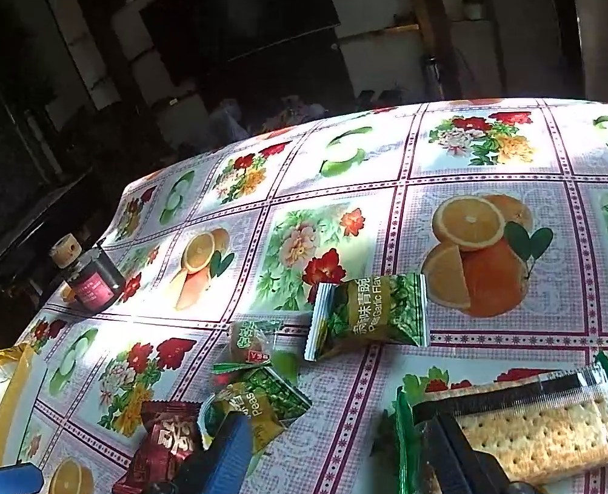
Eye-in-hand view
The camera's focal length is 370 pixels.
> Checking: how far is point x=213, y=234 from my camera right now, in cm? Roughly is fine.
36 cm
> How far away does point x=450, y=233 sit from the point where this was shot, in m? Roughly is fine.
0.22 m
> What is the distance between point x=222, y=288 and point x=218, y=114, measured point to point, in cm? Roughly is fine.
227 cm
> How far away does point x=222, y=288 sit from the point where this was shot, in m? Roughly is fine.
0.30 m
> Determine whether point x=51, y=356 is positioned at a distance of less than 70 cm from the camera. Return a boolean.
true
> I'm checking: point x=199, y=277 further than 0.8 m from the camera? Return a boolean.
false
